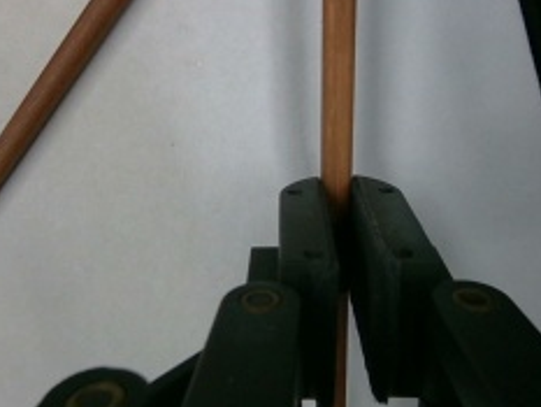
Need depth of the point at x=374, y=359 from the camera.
3.1 inches
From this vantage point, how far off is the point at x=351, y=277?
3.7 inches
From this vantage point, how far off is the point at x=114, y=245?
5.2 inches
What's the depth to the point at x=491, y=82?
4.5 inches
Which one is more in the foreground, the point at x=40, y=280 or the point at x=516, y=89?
the point at x=516, y=89
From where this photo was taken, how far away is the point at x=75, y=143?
5.2 inches
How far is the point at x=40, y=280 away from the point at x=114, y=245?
0.9 inches
